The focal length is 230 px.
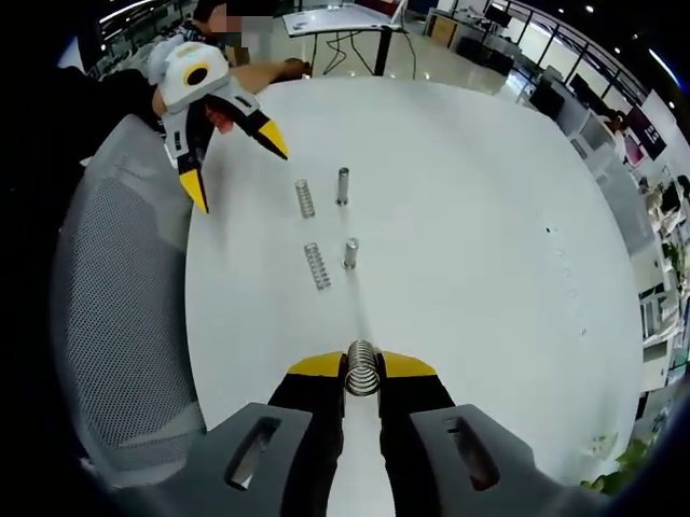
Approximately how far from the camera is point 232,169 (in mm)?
299

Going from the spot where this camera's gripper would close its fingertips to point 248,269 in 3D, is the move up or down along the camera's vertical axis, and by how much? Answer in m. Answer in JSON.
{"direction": "up", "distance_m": 0.046}

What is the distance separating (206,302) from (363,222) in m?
0.21

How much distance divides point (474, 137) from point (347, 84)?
30.5 centimetres

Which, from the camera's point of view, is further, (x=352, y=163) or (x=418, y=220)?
(x=352, y=163)

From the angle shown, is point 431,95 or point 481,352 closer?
point 481,352

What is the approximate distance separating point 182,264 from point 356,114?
385 mm

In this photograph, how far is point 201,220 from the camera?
0.26 metres

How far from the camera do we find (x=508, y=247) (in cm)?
28.2

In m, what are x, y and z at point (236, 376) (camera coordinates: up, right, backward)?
(-0.129, -0.124, -0.197)

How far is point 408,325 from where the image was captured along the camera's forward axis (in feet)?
0.76

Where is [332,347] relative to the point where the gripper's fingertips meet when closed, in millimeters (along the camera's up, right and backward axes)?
(-31, -25, -94)

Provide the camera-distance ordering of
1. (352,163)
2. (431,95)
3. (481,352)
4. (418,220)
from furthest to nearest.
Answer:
(431,95)
(352,163)
(418,220)
(481,352)

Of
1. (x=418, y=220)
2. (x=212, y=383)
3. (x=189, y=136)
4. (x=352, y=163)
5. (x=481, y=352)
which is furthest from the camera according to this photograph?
(x=352, y=163)

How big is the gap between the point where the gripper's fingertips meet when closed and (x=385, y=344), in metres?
0.11

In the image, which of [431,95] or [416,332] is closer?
[416,332]

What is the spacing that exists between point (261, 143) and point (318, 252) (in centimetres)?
14.1

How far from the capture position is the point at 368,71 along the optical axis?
2.447 ft

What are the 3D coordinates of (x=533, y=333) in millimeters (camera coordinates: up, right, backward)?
(-110, 255, -234)

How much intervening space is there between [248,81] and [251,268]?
0.44m

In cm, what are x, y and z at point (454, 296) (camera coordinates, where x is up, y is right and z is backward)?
(-4.8, 12.0, -24.9)

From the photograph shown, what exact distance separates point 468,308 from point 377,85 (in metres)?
0.50

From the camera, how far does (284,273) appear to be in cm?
24.5

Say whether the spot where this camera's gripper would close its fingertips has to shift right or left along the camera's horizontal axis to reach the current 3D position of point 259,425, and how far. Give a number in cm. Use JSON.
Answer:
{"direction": "left", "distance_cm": 3.1}

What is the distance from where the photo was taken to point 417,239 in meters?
0.27

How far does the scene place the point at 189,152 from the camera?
0.17 metres

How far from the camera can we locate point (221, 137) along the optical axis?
0.33 m
